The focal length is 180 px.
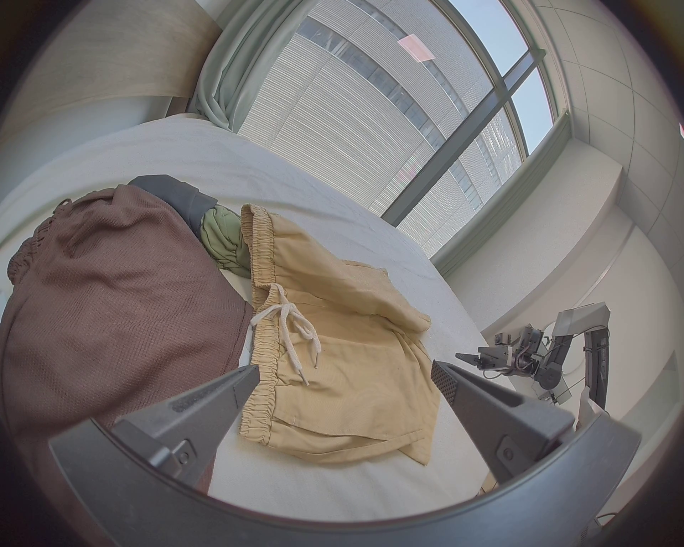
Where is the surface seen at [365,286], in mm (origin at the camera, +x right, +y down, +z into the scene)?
(41, 21, 300)

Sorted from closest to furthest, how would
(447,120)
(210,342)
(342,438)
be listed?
(210,342)
(342,438)
(447,120)

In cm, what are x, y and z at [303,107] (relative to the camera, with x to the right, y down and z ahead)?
(-21.8, -99.4, 85.9)

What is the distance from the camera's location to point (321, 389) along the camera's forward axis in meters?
0.201

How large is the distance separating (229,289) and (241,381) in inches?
6.65

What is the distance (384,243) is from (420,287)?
0.267 m

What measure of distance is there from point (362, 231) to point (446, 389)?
0.747m

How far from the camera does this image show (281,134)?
3.086 feet

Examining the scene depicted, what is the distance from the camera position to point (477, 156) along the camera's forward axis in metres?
1.229

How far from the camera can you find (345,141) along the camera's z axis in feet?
3.530

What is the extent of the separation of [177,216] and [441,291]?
115.3 cm

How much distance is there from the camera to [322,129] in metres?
0.986

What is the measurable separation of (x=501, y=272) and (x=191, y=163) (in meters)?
2.453

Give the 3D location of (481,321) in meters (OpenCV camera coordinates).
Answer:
(1.495, 0.508, 1.628)

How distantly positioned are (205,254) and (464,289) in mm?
2319

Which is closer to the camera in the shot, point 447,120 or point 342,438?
point 342,438

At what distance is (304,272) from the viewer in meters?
0.251

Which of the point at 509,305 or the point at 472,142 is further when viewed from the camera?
the point at 509,305

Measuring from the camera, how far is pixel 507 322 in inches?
63.98

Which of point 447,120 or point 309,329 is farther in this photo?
point 447,120

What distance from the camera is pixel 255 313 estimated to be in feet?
0.740

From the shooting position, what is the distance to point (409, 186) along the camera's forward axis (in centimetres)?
141.9

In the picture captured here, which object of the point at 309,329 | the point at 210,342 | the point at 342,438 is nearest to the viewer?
the point at 210,342
